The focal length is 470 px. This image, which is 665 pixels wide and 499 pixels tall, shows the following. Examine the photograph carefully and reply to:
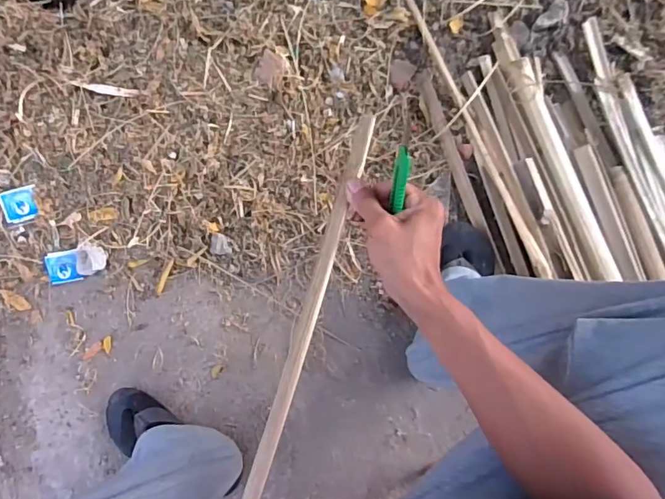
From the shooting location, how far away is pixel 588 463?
14.97 inches

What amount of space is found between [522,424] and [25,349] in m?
0.840

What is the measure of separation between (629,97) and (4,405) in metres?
1.206

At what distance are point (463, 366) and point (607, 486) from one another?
0.132 metres

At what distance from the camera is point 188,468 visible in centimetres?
63.7

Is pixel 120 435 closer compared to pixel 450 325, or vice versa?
pixel 450 325

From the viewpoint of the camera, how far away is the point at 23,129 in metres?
0.816

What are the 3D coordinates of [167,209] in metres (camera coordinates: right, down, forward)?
(-0.303, -0.071, 0.836)

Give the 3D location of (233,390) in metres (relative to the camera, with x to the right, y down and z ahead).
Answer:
(-0.177, 0.249, 0.802)

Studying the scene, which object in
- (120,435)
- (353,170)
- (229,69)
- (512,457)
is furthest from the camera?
(229,69)

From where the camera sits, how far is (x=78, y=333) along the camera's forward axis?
2.680ft

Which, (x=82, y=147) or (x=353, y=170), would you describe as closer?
(x=353, y=170)

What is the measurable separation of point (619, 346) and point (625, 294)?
11.9 cm

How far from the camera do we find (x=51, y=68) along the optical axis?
831 millimetres

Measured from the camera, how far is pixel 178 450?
27.07 inches

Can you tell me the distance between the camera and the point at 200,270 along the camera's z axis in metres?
0.837

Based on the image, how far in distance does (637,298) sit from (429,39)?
0.555 metres

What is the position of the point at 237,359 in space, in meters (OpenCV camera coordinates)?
(-0.172, 0.196, 0.815)

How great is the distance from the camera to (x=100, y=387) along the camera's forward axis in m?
0.794

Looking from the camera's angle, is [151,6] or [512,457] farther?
[151,6]

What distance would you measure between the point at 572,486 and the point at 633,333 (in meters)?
0.156

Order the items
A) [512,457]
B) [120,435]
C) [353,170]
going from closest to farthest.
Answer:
[512,457] < [353,170] < [120,435]

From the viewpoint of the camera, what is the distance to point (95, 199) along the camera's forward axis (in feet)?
2.747
